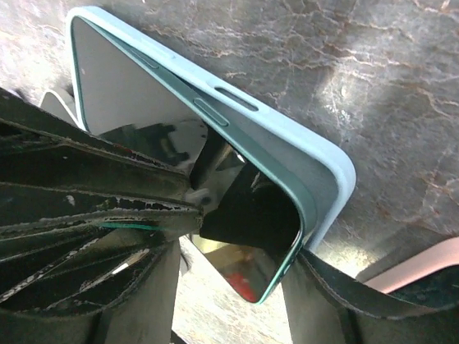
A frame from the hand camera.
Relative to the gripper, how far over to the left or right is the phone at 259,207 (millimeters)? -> 11 to the right
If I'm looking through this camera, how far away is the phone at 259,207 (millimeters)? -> 121
